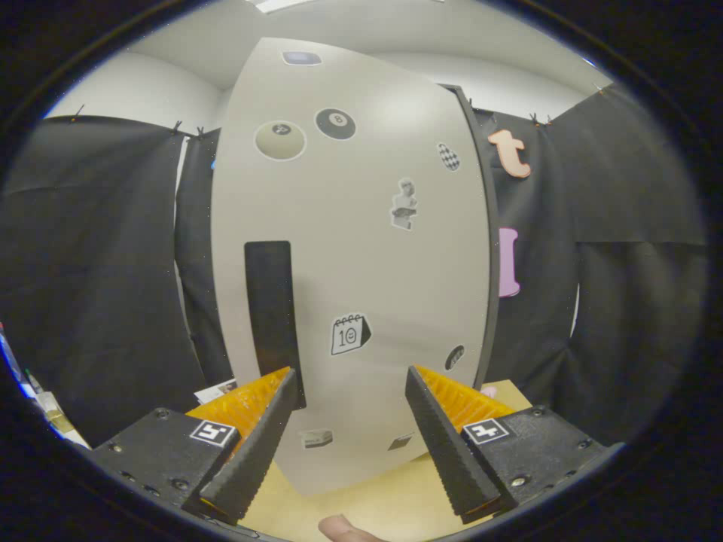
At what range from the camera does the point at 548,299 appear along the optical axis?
765mm

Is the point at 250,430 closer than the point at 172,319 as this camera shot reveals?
Yes

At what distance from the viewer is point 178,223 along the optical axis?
84.0 centimetres

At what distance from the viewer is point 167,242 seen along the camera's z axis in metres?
0.78

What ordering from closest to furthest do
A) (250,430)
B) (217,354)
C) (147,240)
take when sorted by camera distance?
(250,430) → (147,240) → (217,354)

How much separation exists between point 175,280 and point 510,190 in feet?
4.70

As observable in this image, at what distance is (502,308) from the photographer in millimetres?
807

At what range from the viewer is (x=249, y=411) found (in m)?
0.09

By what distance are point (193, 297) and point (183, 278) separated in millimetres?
112

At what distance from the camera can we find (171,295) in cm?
78.9

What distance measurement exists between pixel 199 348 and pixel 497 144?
166.2 centimetres

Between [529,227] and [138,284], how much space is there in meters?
1.54

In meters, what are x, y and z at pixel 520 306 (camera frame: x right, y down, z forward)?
(0.631, 0.154, 0.794)

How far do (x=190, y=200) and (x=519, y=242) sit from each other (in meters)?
1.38

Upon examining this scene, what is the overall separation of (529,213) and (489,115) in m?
0.53

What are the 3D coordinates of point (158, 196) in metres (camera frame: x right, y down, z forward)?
(-0.858, -0.378, 0.708)

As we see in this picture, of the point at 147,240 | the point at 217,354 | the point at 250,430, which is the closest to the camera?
the point at 250,430

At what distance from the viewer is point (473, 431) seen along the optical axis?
6.8 centimetres

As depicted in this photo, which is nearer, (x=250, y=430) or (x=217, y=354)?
(x=250, y=430)

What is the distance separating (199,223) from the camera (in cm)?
84.8

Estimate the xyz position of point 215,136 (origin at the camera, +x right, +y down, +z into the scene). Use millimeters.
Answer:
(-685, -756, 828)

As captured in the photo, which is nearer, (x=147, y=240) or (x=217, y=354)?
(x=147, y=240)

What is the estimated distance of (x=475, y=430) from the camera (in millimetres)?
69
